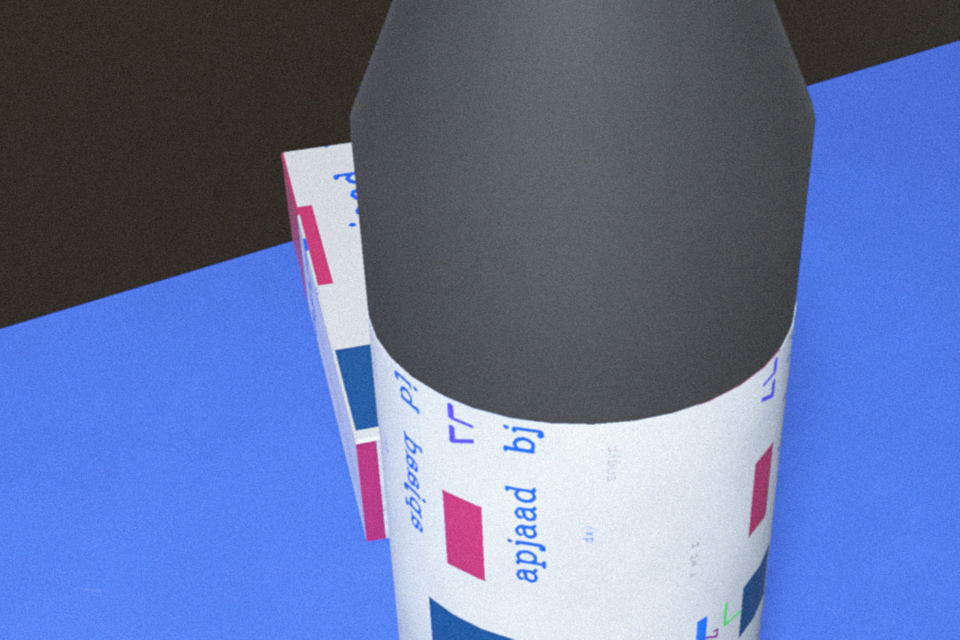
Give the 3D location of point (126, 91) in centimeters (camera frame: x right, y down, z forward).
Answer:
(-52.1, -33.7, 217.6)

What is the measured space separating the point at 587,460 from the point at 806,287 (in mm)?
304

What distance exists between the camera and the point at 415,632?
288mm

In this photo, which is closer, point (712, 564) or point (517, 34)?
point (517, 34)

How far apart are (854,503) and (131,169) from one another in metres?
1.677

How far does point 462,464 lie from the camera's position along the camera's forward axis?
24.7cm

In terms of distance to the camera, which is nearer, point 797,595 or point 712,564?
point 712,564

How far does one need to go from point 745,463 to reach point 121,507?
0.246m

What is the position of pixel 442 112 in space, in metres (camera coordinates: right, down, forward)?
(-0.005, -0.030, 0.216)

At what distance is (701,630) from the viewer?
0.270 meters

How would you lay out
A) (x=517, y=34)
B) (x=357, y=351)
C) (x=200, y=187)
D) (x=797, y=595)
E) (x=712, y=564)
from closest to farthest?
1. (x=517, y=34)
2. (x=712, y=564)
3. (x=797, y=595)
4. (x=357, y=351)
5. (x=200, y=187)

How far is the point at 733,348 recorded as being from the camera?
23.4cm

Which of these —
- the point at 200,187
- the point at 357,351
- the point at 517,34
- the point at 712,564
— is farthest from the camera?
the point at 200,187

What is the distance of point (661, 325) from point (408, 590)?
0.291 feet

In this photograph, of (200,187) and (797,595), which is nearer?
(797,595)

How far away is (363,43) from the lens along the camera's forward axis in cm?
228.1

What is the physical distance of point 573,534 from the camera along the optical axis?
9.74 inches

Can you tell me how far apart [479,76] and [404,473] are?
0.267ft

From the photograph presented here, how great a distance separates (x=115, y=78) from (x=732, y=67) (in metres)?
2.107

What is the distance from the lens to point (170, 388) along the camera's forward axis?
0.489m

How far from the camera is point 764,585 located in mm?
289

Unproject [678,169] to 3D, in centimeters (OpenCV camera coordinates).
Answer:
(2.9, -2.2, 21.2)

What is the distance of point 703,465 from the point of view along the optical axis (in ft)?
0.803
